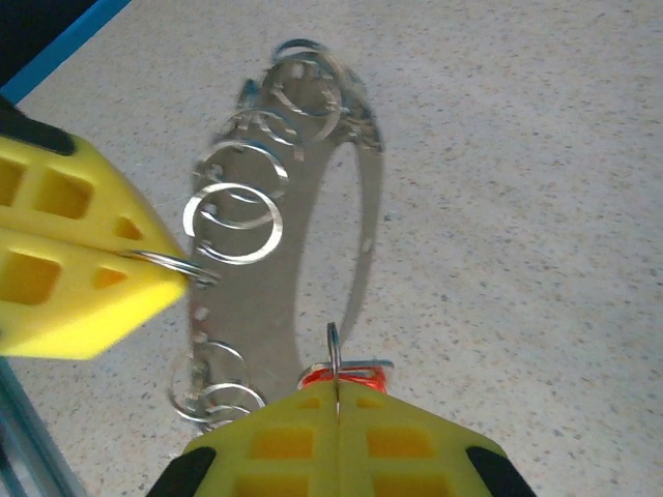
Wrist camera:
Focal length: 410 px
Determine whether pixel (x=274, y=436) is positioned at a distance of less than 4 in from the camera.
Yes
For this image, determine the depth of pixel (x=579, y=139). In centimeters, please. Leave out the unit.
28.7
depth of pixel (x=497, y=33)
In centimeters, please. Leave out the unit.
34.3
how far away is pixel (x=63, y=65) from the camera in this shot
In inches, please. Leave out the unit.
19.1
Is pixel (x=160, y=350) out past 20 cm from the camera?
Yes
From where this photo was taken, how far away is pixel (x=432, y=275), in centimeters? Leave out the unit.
27.4
